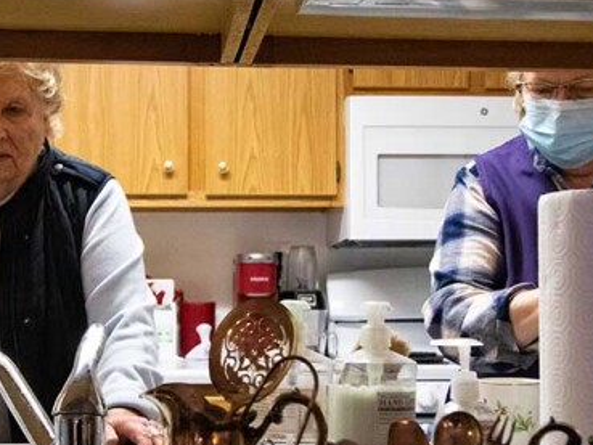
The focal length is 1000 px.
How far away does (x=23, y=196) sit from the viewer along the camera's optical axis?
1.66m

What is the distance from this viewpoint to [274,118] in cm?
335

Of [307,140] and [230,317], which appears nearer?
[230,317]

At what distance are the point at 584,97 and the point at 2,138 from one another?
39.0 inches

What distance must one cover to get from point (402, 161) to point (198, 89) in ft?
2.32

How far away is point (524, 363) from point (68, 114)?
203 centimetres

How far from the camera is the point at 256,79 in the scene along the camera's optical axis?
3342mm

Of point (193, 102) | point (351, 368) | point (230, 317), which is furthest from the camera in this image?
point (193, 102)

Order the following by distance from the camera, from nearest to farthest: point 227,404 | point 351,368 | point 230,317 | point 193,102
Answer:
point 227,404, point 230,317, point 351,368, point 193,102

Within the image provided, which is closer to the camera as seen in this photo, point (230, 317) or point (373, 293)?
point (230, 317)

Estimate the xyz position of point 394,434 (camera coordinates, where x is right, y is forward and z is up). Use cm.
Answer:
(8, 79, -17)

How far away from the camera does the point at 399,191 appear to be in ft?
10.8

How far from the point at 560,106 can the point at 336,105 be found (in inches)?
65.5

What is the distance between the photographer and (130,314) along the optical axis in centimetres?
163

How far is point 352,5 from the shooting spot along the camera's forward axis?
949 mm

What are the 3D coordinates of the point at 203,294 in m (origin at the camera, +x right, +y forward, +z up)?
(-0.34, 3.57, -0.26)

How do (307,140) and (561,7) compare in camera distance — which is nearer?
(561,7)

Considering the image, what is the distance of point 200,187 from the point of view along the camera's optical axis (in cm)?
333

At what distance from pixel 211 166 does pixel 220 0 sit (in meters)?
2.39

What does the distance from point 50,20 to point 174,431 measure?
1.66 feet

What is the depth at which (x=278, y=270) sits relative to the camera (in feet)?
11.6

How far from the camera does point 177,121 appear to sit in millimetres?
3296

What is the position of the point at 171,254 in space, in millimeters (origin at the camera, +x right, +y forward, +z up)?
(-452, 3579, -116)
